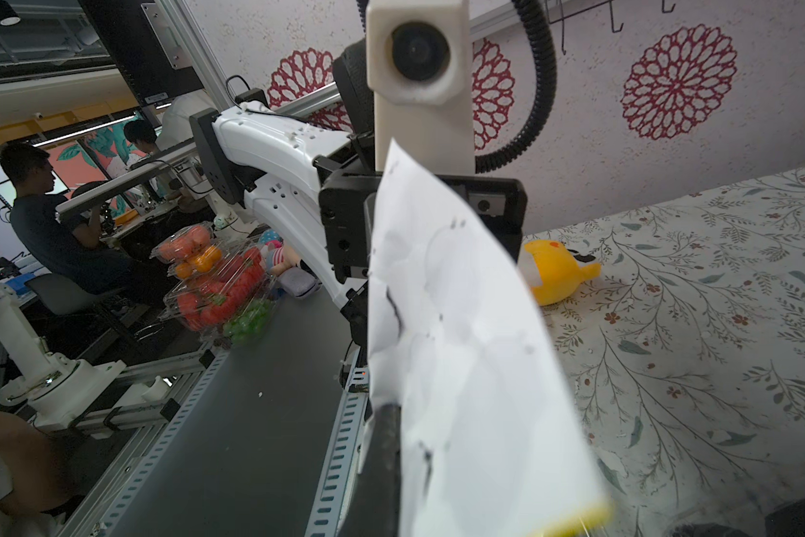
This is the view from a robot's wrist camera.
If the camera image were mistakenly flipped horizontally, would the yellow plush toy appear to the left or right of the gripper?
left
Where would you grab the yellow plush toy, its right or left side, to pull it in toward the middle of the image?
left
